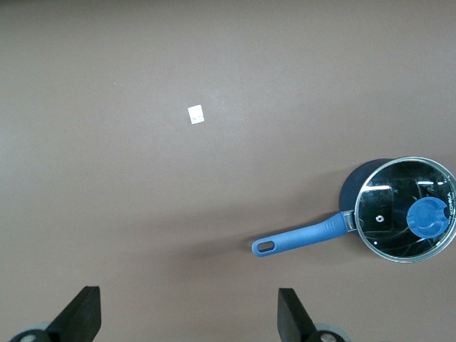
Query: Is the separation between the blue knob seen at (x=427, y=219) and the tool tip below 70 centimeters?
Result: yes
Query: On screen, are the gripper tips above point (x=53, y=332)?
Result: yes
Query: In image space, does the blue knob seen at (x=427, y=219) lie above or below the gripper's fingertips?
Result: above
